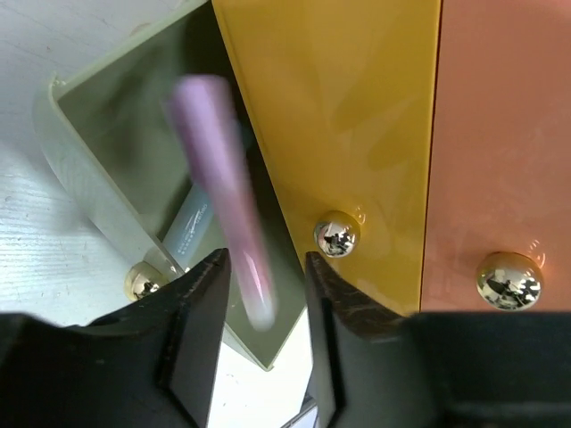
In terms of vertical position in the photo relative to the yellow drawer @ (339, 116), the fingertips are further down.
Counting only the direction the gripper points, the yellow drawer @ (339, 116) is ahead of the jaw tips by 1.2 inches.
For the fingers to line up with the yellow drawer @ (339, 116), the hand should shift 1.1 inches right.
